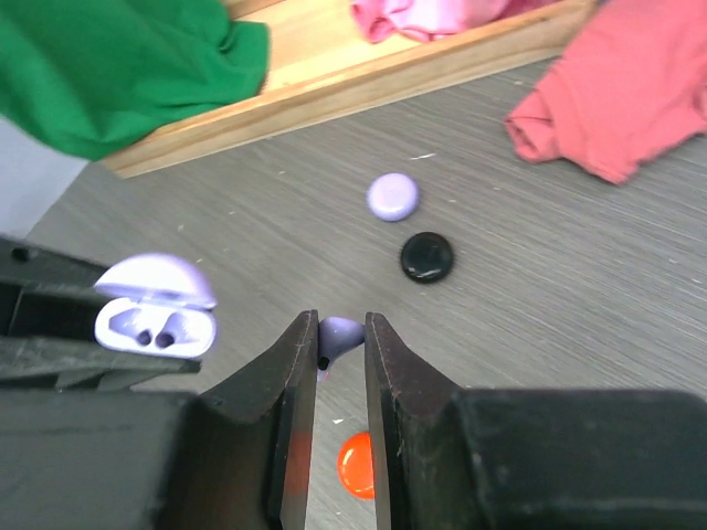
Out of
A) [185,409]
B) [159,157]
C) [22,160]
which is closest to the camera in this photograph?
[185,409]

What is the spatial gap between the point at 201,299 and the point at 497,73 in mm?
411

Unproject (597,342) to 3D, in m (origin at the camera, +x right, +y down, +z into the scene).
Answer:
(0.196, 0.057, 0.338)

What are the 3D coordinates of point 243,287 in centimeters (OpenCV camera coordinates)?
(-10.9, 1.8, 45.5)

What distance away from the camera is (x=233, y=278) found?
0.463 metres

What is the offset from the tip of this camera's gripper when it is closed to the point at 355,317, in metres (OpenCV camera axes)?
(0.009, 0.026, 0.257)

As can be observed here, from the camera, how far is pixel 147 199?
54.3 centimetres

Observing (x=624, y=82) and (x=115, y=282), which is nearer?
(x=115, y=282)

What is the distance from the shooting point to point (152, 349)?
17.9 cm

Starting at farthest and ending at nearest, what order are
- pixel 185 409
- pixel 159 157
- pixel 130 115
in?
pixel 159 157 > pixel 130 115 > pixel 185 409

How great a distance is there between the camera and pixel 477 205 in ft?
1.336

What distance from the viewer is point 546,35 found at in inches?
16.22

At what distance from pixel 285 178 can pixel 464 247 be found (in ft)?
0.705

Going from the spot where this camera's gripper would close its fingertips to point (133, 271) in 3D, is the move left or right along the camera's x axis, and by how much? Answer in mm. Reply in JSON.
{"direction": "left", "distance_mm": 82}

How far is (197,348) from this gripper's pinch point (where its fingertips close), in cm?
7.3

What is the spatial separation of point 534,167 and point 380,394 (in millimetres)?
384

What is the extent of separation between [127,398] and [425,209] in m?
0.405

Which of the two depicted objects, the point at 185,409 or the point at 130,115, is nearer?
the point at 185,409

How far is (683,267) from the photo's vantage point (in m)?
0.337

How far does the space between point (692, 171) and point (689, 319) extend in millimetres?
129

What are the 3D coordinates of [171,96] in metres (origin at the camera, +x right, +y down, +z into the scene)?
(-0.218, -0.215, 0.534)

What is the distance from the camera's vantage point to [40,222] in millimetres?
594

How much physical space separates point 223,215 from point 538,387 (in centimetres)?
36.6

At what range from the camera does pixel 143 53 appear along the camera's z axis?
1.639 ft

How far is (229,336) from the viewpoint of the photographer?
1.443 ft

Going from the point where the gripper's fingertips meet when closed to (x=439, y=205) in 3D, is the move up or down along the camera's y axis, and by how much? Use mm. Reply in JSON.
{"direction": "up", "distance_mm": 80}
